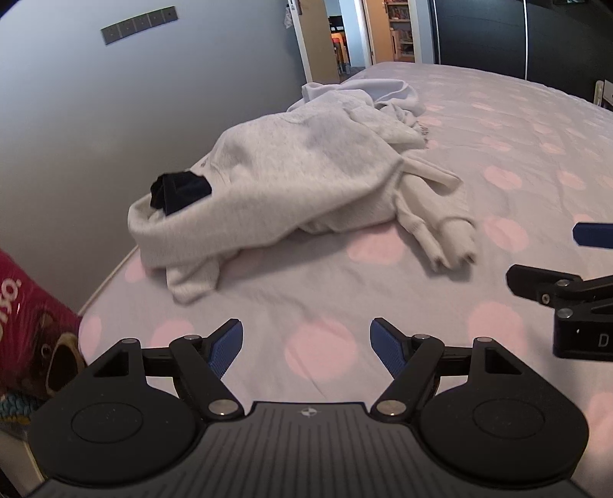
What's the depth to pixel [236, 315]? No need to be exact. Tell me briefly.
Somewhere near 12 inches.
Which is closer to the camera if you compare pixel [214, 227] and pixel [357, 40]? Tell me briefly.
Pixel [214, 227], I think.
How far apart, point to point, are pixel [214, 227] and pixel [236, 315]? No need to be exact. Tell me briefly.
I'd say 4 inches.
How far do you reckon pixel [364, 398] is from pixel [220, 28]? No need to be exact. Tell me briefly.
66 inches or so.
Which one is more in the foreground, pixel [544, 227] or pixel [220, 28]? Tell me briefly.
Closer: pixel [544, 227]
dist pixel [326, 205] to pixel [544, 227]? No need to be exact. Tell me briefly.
I'd say 13 inches.
